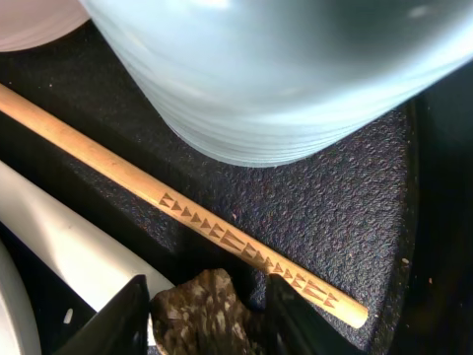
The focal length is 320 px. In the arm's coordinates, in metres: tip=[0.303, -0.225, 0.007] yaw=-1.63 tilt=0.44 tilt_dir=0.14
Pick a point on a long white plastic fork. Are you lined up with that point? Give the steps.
Long white plastic fork: at (24, 227)
Going straight down, the gripper lands at: (207, 291)
Offset right in the picture ≈ -0.062 m
Offset up in the picture ≈ 0.015 m
Picture right, in the arm's axes = (cos(yaw), sin(yaw)) = (cos(-1.63), sin(-1.63)) = (-0.059, -0.998)
Picture up, in the arm's axes = (-sin(yaw), cos(yaw)) = (0.998, -0.059)
Move = offset right × picture right + offset up × picture up = -0.062 × (-0.059, -0.998) + 0.015 × (0.998, -0.059) = (0.019, 0.061) m
Target = tip + move = (0.303, -0.225) + (0.019, 0.061) = (0.322, -0.164) m
Length of the move = √(0.019² + 0.061²) = 0.064 m
Lined up (within 0.02 m)? 0.064 ≥ 0.02, so no
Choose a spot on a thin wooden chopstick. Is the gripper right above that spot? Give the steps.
Thin wooden chopstick: at (189, 213)
Going straight down, the gripper lands at: (207, 291)
Offset right in the picture ≈ -0.007 m
Offset up in the picture ≈ 0.022 m
Picture right, in the arm's axes = (cos(yaw), sin(yaw)) = (cos(-1.63), sin(-1.63)) = (-0.059, -0.998)
Picture up, in the arm's axes = (-sin(yaw), cos(yaw)) = (0.998, -0.059)
Move = offset right × picture right + offset up × picture up = -0.007 × (-0.059, -0.998) + 0.022 × (0.998, -0.059) = (0.022, 0.006) m
Target = tip + move = (0.303, -0.225) + (0.022, 0.006) = (0.325, -0.219) m
Length of the move = √(0.022² + 0.006²) = 0.023 m
Lined up (within 0.02 m)? 0.023 ≥ 0.02, so no
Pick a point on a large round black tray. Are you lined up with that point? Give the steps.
Large round black tray: at (358, 187)
Going straight down, the gripper lands at: (207, 291)
Offset right in the picture ≈ 0.047 m
Offset up in the picture ≈ 0.031 m
Picture right, in the arm's axes = (cos(yaw), sin(yaw)) = (cos(-1.63), sin(-1.63)) = (-0.059, -0.998)
Picture up, in the arm's axes = (-sin(yaw), cos(yaw)) = (0.998, -0.059)
Move = offset right × picture right + offset up × picture up = 0.047 × (-0.059, -0.998) + 0.031 × (0.998, -0.059) = (0.028, -0.049) m
Target = tip + move = (0.303, -0.225) + (0.028, -0.049) = (0.331, -0.274) m
Length of the move = √(0.028² + (-0.049)²) = 0.056 m
Lined up (within 0.02 m)? 0.056 ≥ 0.02, so no
